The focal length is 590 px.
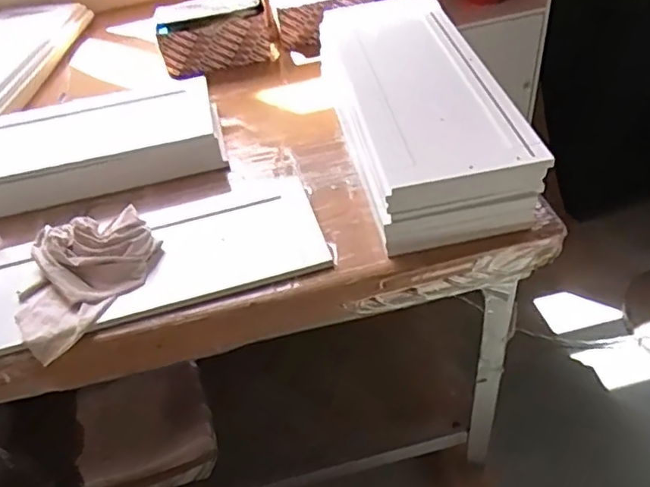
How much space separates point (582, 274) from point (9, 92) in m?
1.785

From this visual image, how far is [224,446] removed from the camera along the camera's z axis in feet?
5.261

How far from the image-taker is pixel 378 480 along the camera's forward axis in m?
1.342

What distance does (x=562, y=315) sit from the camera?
1.814m

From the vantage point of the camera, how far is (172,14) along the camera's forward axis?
1.317 meters

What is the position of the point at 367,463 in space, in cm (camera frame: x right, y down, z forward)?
(9.8, 51.0, 135.8)

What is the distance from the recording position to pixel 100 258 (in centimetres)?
86.5

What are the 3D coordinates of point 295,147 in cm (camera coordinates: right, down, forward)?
(-5.6, -18.2, 113.1)

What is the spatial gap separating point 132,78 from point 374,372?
1.103m

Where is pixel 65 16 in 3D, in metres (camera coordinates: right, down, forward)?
(-0.649, -0.568, 1.496)

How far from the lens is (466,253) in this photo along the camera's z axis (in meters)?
0.863

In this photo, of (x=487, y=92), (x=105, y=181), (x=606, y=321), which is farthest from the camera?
(x=606, y=321)

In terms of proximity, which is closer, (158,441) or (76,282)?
(76,282)

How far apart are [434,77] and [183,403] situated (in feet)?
2.955

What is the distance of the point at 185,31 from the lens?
129.4 cm

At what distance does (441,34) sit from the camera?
109.4 centimetres

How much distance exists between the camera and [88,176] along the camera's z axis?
3.392 ft

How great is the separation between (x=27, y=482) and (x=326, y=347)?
83.4cm

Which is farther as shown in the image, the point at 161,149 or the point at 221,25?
the point at 221,25

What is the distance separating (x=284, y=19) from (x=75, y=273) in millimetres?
795

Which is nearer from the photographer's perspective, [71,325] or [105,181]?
[71,325]

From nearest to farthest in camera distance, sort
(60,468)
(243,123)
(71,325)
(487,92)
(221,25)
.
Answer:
(71,325), (487,92), (243,123), (221,25), (60,468)

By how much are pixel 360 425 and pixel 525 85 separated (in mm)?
1149
